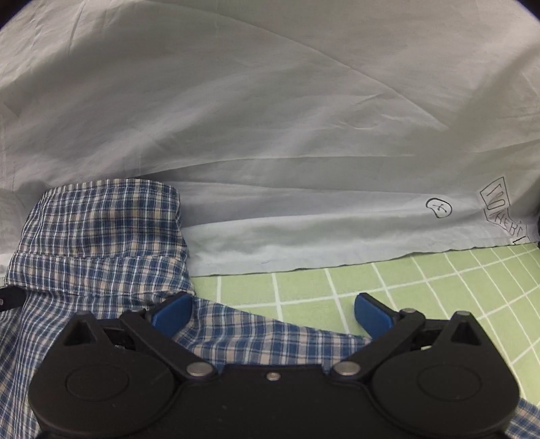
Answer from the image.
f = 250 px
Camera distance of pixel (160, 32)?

Roughly 10.5 centimetres

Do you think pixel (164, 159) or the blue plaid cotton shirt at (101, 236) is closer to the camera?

The blue plaid cotton shirt at (101, 236)

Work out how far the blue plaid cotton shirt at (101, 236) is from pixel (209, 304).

Roughly 8.9 centimetres

